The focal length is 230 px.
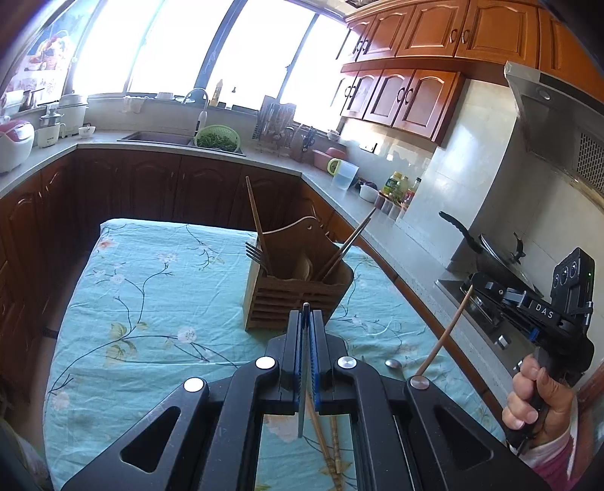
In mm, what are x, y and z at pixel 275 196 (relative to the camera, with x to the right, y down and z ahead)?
(-181, -401, 1486)

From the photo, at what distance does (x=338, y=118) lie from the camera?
180.9 cm

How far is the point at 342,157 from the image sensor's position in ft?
6.12

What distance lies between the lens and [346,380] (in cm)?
7.3

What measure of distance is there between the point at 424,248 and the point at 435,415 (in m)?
1.12

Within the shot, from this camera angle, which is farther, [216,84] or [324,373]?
[216,84]

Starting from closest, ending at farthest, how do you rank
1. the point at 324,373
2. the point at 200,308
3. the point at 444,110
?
the point at 324,373 → the point at 200,308 → the point at 444,110

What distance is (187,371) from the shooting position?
28.7 centimetres

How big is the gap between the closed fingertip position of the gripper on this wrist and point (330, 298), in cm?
28.2

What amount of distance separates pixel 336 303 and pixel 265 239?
6.80 inches

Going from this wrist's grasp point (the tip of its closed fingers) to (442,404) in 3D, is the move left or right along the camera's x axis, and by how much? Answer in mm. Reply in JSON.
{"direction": "right", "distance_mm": 44}

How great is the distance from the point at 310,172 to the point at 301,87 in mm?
855

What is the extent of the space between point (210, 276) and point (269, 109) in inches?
63.52

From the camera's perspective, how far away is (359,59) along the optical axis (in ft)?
4.19

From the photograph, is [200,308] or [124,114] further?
[124,114]

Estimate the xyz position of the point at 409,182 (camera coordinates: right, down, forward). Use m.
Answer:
(0.699, -0.494, 1.375)

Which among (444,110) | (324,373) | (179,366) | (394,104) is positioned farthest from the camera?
(394,104)

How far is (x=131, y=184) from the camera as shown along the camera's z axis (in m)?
1.08

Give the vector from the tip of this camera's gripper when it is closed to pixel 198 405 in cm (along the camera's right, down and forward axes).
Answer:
(-3.1, 0.9, -7.5)

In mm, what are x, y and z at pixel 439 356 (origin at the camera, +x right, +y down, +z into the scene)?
(354, 255, 498)

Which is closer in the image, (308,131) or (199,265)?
(199,265)

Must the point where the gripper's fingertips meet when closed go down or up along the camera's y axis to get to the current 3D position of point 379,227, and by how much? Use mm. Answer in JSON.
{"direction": "up", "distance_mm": 173}

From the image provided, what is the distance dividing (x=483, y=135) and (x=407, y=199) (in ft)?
2.16

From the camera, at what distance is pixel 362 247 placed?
0.90 metres

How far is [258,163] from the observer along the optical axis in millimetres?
1331

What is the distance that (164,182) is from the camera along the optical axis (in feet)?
3.84

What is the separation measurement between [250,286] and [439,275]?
762 mm
